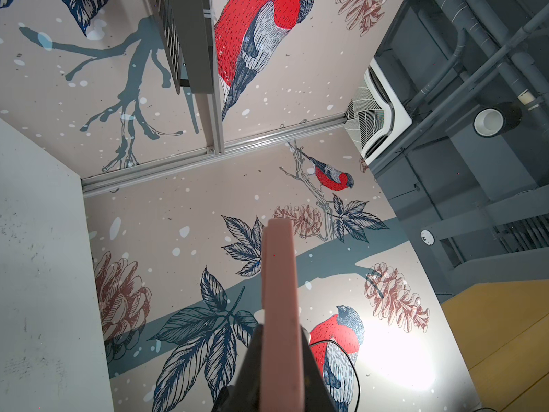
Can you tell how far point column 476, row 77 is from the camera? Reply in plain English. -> The distance between the lens and point column 476, row 77 is 150.1 cm.
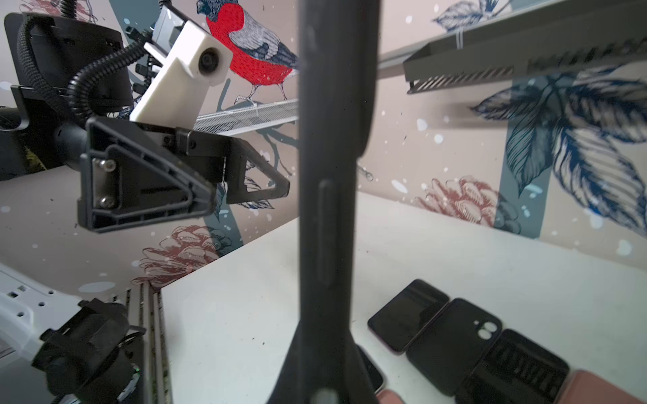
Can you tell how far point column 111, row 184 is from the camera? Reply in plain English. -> The distance between the lens and point column 111, row 184 is 13.7 cm.
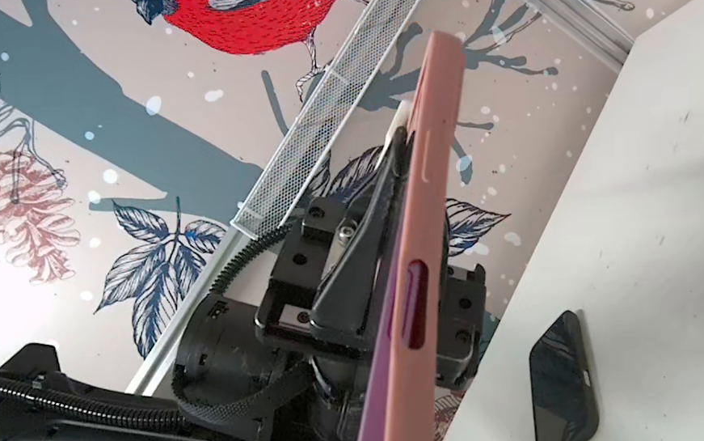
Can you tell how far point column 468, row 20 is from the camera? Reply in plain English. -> The distance between the lens and point column 468, row 20 is 83.6 cm.
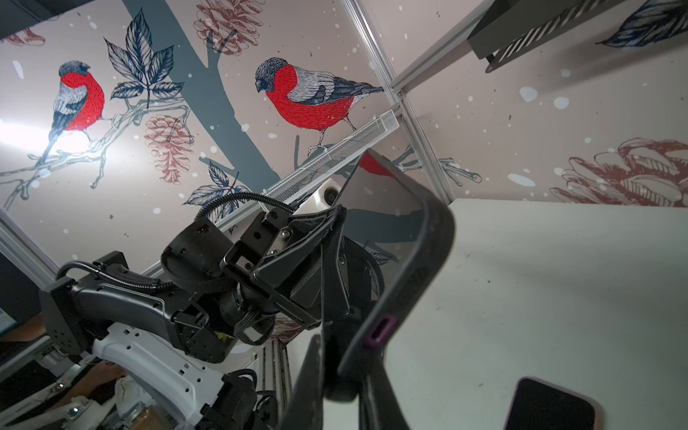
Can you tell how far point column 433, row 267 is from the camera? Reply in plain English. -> The distance between the lens and point column 433, row 267 is 6.2 cm.
